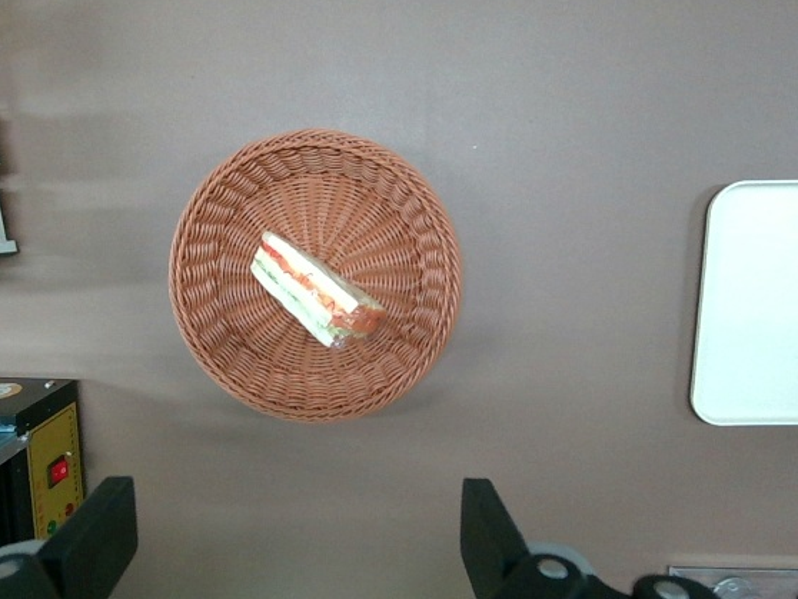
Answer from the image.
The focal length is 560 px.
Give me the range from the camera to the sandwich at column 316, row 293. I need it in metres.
Roughly 0.508 m
